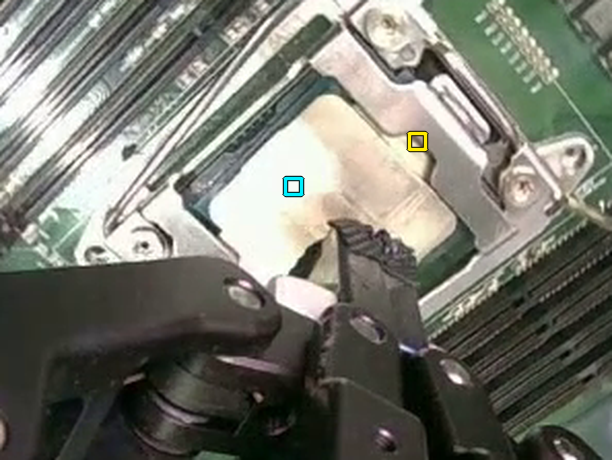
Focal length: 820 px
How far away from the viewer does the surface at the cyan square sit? Somewhere near 0.176 meters.
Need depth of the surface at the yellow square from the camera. Somewhere near 0.173 meters.
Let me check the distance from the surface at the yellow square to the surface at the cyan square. 0.027 meters or so.
